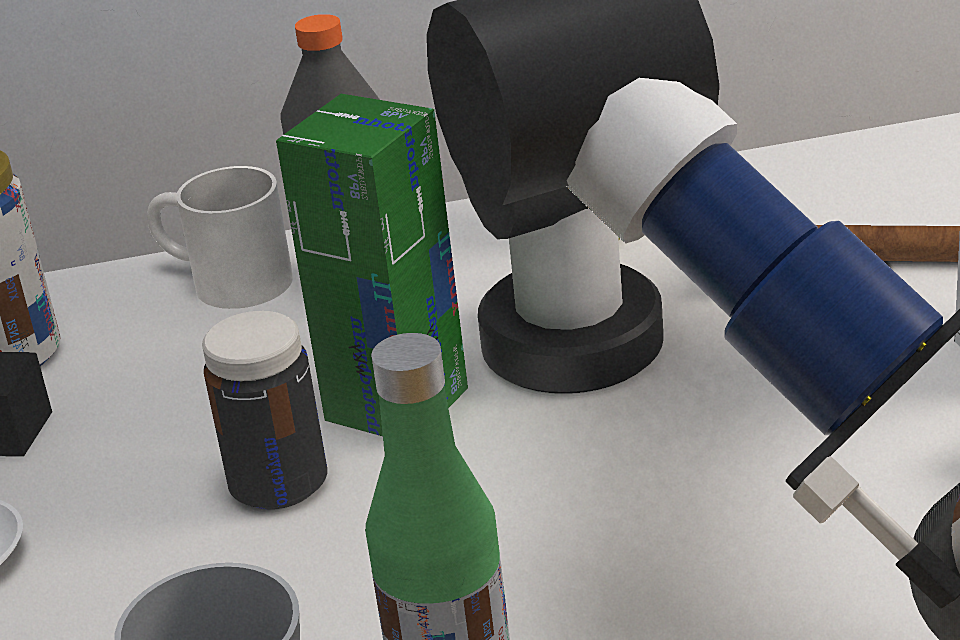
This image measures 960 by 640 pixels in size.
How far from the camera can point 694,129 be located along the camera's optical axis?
29.49 inches

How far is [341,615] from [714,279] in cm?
33.4

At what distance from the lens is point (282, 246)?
127.1 cm

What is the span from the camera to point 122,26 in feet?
4.863

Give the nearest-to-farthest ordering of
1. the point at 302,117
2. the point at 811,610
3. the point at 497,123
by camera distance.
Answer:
the point at 497,123 → the point at 811,610 → the point at 302,117

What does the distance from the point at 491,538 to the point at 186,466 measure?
35.8 cm

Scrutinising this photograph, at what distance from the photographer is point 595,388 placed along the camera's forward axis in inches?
44.50

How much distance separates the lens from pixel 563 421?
1110 millimetres

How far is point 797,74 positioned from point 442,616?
94.7 cm

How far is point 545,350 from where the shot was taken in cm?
112.0

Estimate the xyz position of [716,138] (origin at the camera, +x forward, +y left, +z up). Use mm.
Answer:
(763, -102, 78)

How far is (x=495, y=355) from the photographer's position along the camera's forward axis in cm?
114.7

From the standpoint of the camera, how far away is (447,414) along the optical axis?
2.549 ft

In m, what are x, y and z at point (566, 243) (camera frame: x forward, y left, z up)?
(1.102, -0.054, 0.048)

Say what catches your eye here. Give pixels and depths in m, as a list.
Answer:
- jar (264, 409): 1.017 m
- box (370, 245): 1.035 m

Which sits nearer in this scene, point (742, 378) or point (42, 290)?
point (742, 378)

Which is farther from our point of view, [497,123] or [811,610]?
[811,610]

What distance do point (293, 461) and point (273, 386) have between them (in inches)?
2.14
